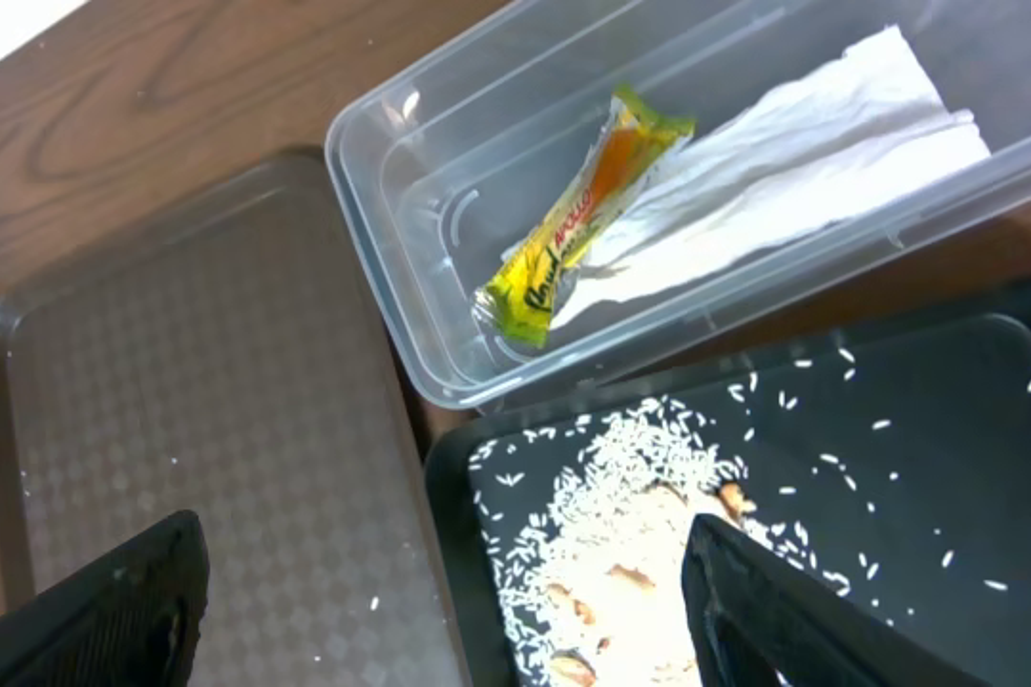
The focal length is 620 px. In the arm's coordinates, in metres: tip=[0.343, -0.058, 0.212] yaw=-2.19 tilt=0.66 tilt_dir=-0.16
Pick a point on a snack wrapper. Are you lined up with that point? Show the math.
Snack wrapper: pixel (640, 134)
Spot straight below the gripper: (583, 478)
Gap right in the image ~ 0.032 m
Gap up in the image ~ 0.159 m
Image right, in the arm's axes = (cos(yaw), sin(yaw)) = (cos(-2.19), sin(-2.19)) = (-0.580, -0.814)
Image up, in the arm's axes = (-sin(yaw), cos(yaw)) = (0.814, -0.580)
Move = gap right * image right + gap up * image up = 0.032 * (-0.580, -0.814) + 0.159 * (0.814, -0.580) = (0.111, -0.118) m
New position = tip + move = (0.343, -0.058) + (0.111, -0.118) = (0.454, -0.176) m
Length of the move = sqrt(0.111**2 + (-0.118)**2) = 0.162 m
Lined up (within 0.02 m)? 0.162 >= 0.02, so no
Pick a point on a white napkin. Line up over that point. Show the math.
White napkin: pixel (848, 136)
Spot straight below the gripper: (583, 478)
Gap right in the image ~ 0.118 m
Gap up in the image ~ 0.149 m
Image right, in the arm's axes = (cos(yaw), sin(yaw)) = (cos(-2.19), sin(-2.19)) = (-0.580, -0.814)
Image up, in the arm's axes = (-sin(yaw), cos(yaw)) = (0.814, -0.580)
Move = gap right * image right + gap up * image up = 0.118 * (-0.580, -0.814) + 0.149 * (0.814, -0.580) = (0.053, -0.182) m
New position = tip + move = (0.343, -0.058) + (0.053, -0.182) = (0.396, -0.240) m
Length of the move = sqrt(0.053**2 + (-0.182)**2) = 0.190 m
Lined up before moving (within 0.02 m)? 0.190 >= 0.02, so no
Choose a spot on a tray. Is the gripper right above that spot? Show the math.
Tray: pixel (189, 390)
Spot straight below the gripper: (583, 478)
Gap right in the image ~ -0.233 m
Gap up in the image ~ 0.045 m
Image right, in the arm's axes = (cos(yaw), sin(yaw)) = (cos(-2.19), sin(-2.19)) = (-0.580, -0.814)
Image up, in the arm's axes = (-sin(yaw), cos(yaw)) = (0.814, -0.580)
Move = gap right * image right + gap up * image up = -0.233 * (-0.580, -0.814) + 0.045 * (0.814, -0.580) = (0.172, 0.164) m
New position = tip + move = (0.343, -0.058) + (0.172, 0.164) = (0.515, 0.106) m
Length of the move = sqrt(0.172**2 + 0.164**2) = 0.238 m
Lined up (within 0.02 m)? 0.238 >= 0.02, so no
